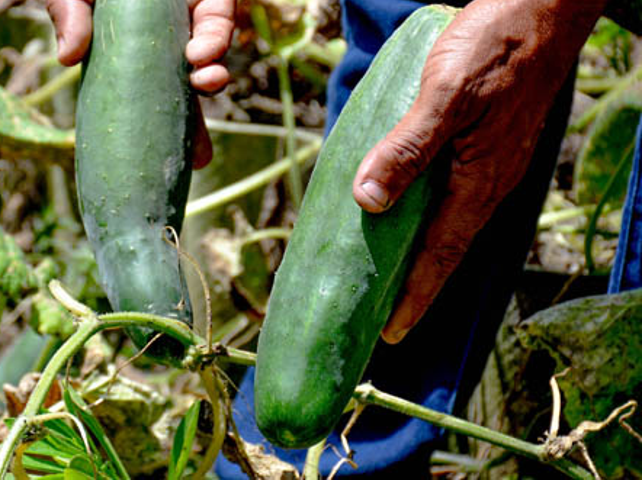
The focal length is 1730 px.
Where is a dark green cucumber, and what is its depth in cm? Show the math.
Location: (342, 254)
Edges: (285, 445), (420, 10)
Apparent size = sqrt((420 - 285)^2 + (445 - 10)^2) = 455 px
Actual size: about 20.4 cm
Depth = focal length * actual size / apparent size = 1730 * 20.4 / 455 = 77.6 cm
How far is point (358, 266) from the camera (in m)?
0.77
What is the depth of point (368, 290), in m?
0.77
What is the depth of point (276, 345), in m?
0.77
